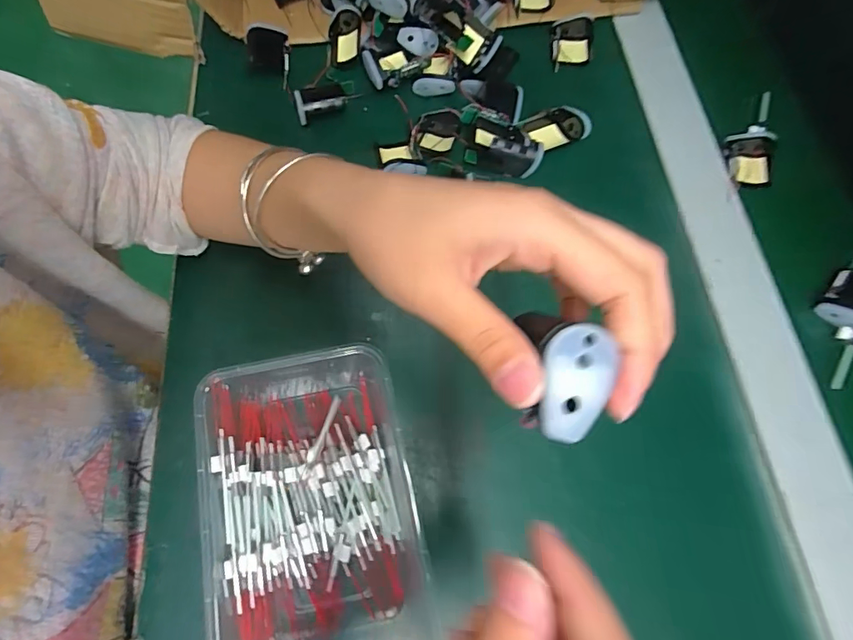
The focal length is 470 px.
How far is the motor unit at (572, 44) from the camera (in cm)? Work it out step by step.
Opposite edges: (572, 18), (572, 67)
Real span ≈ 4.5 cm
Span in the image = 67 - 18 = 49 px
Depth = focal length × real span / span in the image = 470 × 4.5 / 49 = 43.2 cm
